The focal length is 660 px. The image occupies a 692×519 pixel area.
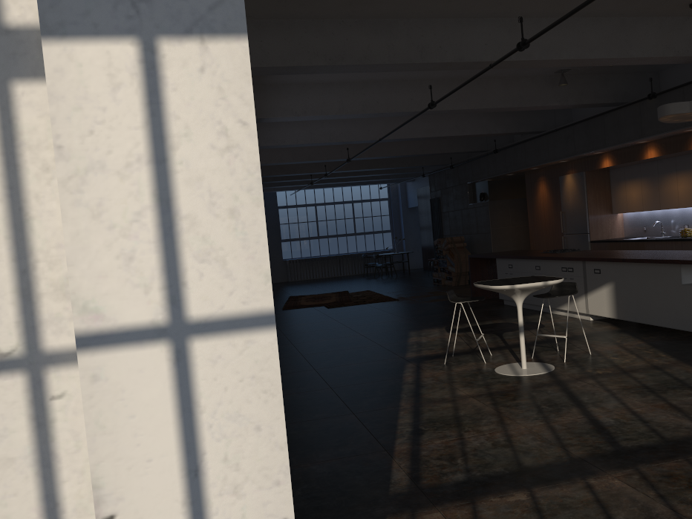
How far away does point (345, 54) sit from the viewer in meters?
7.33

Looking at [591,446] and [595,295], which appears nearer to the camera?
[591,446]

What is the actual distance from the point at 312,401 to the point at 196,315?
17.0ft

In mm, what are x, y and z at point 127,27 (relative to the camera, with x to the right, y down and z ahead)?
(-444, -473, 1366)

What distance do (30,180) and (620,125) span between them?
11116 mm

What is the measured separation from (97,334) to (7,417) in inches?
12.2

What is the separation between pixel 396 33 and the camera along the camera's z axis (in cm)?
744

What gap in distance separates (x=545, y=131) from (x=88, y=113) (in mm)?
13929

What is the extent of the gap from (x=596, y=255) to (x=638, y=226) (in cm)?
389

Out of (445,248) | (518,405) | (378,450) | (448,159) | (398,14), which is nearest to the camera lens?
(378,450)

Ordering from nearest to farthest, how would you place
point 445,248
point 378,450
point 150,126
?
point 150,126 < point 378,450 < point 445,248

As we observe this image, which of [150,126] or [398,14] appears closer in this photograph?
[150,126]

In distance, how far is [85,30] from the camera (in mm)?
1350

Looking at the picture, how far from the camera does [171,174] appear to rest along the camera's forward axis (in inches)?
54.6

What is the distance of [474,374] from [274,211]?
19.9 meters

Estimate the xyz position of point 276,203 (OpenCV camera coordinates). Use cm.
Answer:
(-273, -222, 2608)

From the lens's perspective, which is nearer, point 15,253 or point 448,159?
point 15,253

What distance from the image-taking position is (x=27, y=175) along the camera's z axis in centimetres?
146

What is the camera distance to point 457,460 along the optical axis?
4386mm

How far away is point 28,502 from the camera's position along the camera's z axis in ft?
4.82

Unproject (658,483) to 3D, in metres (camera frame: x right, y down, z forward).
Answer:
(1.79, 1.29, 3.68)

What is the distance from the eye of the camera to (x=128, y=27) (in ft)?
4.48

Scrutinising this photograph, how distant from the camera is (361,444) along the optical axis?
4.95 m
